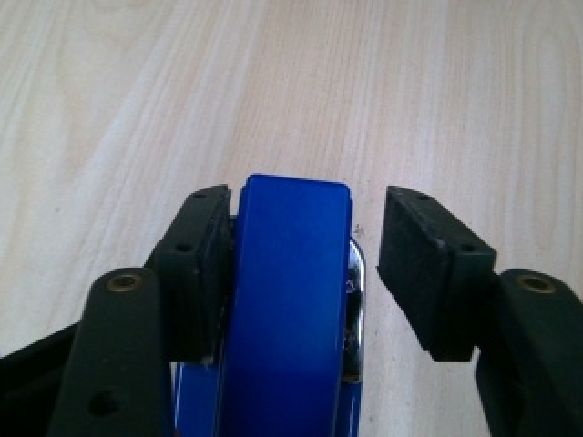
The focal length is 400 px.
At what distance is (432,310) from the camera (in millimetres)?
81

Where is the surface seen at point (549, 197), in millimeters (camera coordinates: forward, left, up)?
(156, -101, 8)

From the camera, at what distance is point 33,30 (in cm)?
16.3

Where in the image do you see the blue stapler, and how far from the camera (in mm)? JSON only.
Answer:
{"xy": [286, 301], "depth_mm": 84}

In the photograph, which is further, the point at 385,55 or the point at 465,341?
the point at 385,55

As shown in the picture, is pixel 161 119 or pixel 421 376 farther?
pixel 161 119

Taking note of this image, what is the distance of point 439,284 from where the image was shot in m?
0.078

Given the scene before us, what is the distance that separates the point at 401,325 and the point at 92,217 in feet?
0.381

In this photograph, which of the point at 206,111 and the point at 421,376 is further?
the point at 206,111

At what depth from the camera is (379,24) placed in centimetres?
17.7

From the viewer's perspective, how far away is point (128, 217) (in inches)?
5.58

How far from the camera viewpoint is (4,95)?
0.153 m

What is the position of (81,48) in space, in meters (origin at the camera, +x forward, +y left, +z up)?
(0.162, 0.088, 0.071)

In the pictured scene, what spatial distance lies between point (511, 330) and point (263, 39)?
0.150 metres

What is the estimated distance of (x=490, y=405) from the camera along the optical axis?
0.073m

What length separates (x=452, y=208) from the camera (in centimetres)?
15.2

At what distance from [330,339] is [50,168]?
4.91 inches
